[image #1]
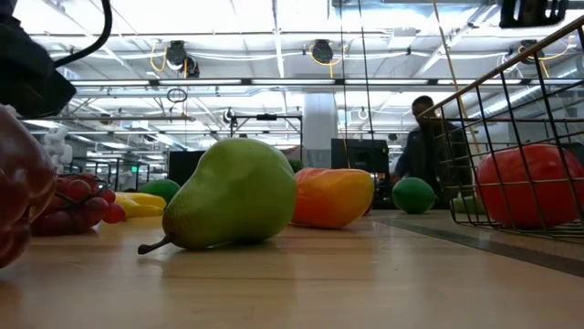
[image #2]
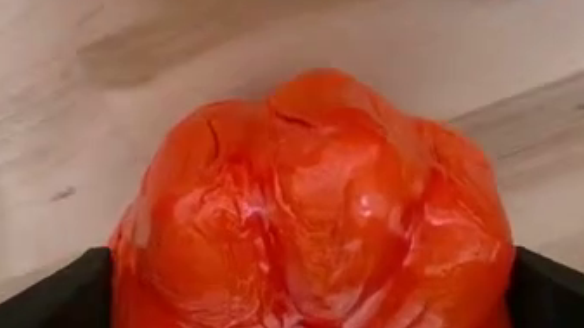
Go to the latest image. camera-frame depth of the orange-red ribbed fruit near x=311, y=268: 76 millimeters
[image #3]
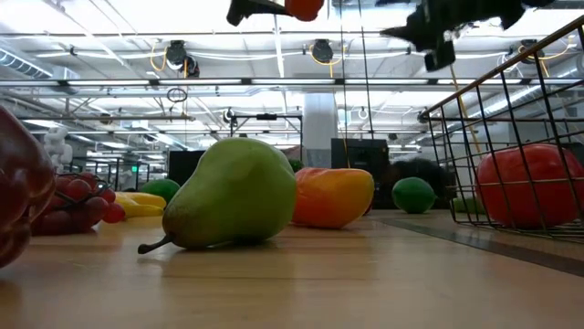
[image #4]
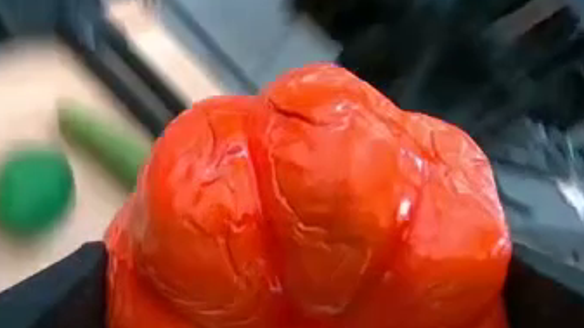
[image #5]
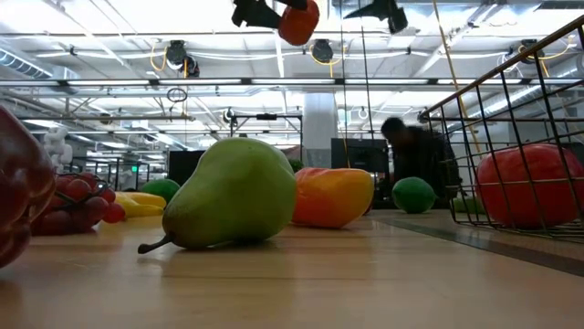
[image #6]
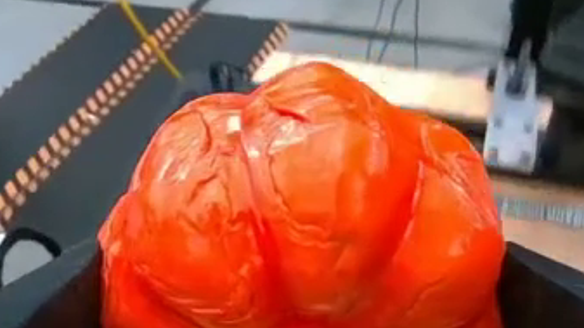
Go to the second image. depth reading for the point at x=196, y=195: 76 millimeters
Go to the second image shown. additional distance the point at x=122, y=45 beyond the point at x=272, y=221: 40 millimeters
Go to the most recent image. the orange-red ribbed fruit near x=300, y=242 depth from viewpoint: 79 millimeters
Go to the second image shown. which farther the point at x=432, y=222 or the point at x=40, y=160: the point at x=40, y=160
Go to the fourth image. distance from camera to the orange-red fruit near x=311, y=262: 80 millimeters
